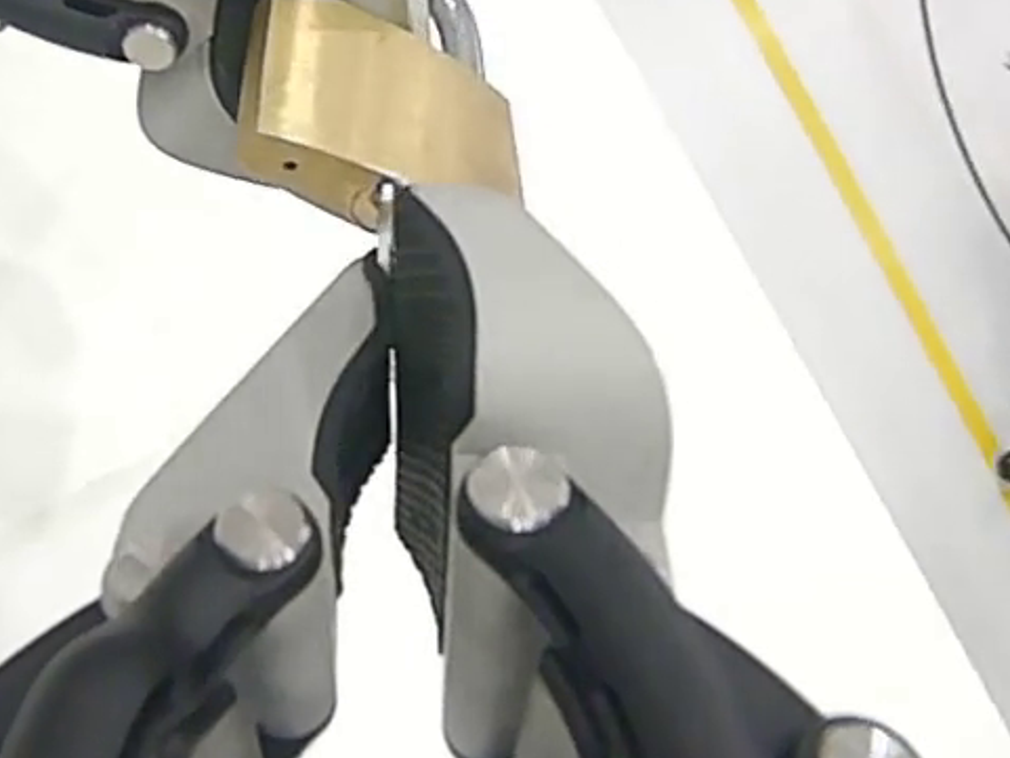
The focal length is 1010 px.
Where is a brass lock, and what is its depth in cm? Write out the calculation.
Location: (376, 116)
Opposite edges: (248, 68), (521, 182)
Span in the image = √((521 − 248)² + (182 − 68)²) = 296 px
True span ≈ 4.4 cm
Distance = focal length × true span ÷ span in the image = 1010 × 4.4 ÷ 296 = 15.0 cm
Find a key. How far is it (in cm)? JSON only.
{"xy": [364, 198], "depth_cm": 14.8}
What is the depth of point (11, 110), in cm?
32.0
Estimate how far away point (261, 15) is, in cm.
14.8
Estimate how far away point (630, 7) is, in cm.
195.5
